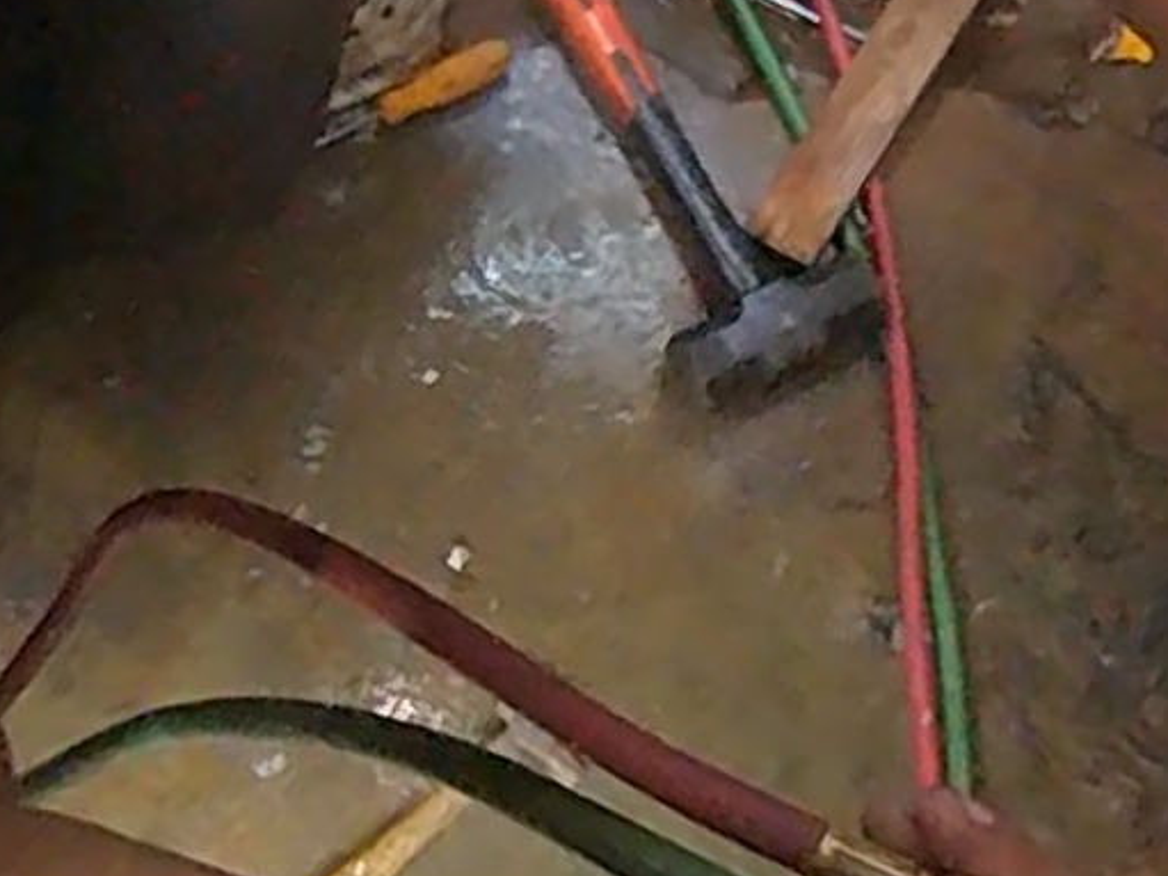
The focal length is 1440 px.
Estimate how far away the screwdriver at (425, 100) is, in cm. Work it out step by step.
Opposite edges: (317, 145), (510, 54)
Physical span parallel to the image plane ≈ 13.1 cm
Apparent span = sqrt((510 - 317)^2 + (145 - 54)^2) = 213 px
Depth = focal length * physical span / apparent span = 1440 * 13.1 / 213 = 88.6 cm
